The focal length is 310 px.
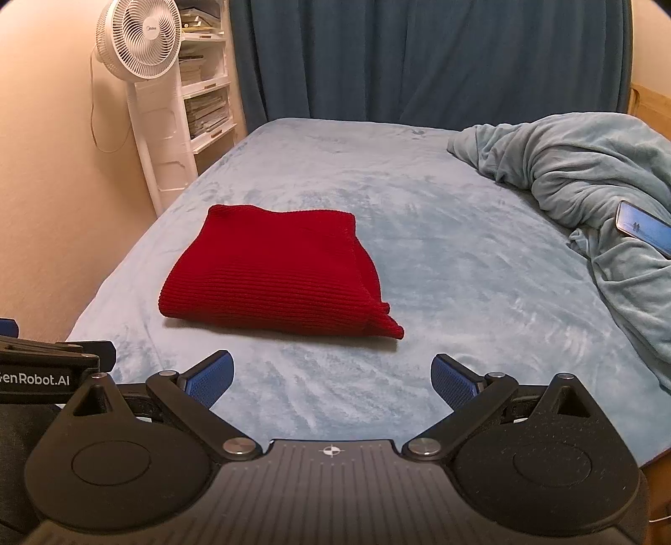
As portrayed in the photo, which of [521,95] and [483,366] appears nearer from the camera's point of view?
[483,366]

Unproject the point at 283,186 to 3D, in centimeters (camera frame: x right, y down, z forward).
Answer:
(-13.4, -24.6, 78.9)

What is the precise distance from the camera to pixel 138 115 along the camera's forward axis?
790mm

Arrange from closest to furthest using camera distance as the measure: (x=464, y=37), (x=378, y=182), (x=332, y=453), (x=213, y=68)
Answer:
(x=332, y=453) < (x=378, y=182) < (x=464, y=37) < (x=213, y=68)

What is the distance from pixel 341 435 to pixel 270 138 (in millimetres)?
1144

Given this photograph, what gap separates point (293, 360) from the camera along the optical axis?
1.265 feet

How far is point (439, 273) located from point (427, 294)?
64mm

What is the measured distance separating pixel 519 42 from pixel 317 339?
152.6cm

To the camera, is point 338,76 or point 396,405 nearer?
point 396,405

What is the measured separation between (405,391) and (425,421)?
0.05 m

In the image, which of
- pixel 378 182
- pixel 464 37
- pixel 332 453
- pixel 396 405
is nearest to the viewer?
pixel 332 453

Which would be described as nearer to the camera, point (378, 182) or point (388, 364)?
point (388, 364)

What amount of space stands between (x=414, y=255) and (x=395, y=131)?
2.942 ft

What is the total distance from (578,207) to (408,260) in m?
0.45

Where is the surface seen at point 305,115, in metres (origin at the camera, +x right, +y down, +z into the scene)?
(-0.143, -0.796, 1.366)

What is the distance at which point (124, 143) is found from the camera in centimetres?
93.8

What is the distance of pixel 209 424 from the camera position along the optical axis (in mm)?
64

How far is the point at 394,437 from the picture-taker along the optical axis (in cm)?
30.9

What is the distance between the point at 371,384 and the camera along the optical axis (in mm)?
362

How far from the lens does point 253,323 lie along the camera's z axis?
0.40 m

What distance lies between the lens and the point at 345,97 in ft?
4.21

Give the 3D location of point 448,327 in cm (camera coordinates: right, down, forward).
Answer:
(16.3, 6.6, 43.0)

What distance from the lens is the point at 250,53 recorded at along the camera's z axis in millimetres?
1147
